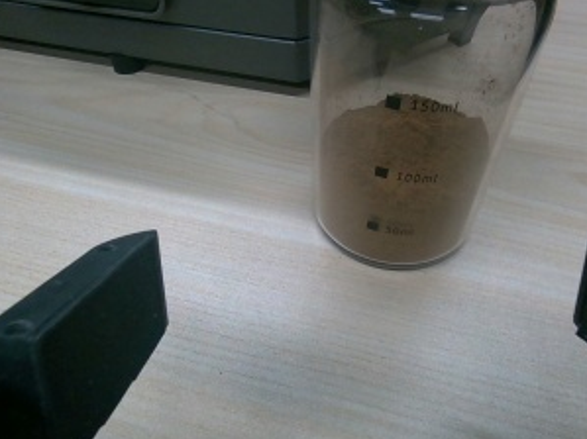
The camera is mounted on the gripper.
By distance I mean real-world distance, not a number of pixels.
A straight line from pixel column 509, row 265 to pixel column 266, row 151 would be 12 centimeters long.
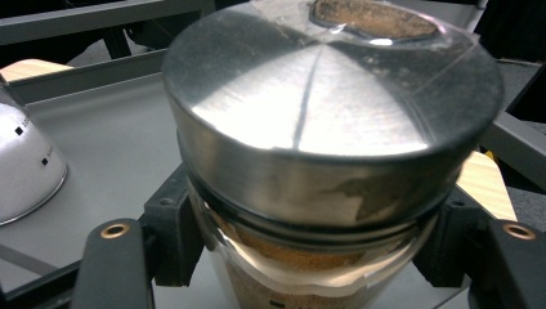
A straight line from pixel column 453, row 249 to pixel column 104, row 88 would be 27 centimeters long.
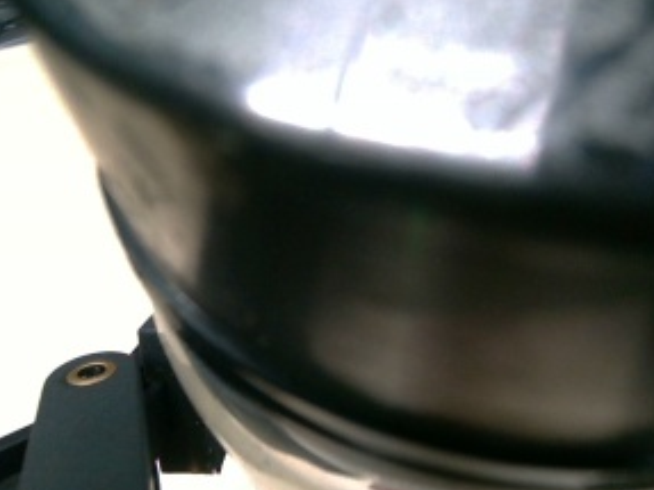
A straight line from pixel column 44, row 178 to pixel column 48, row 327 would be 12 centimeters long.
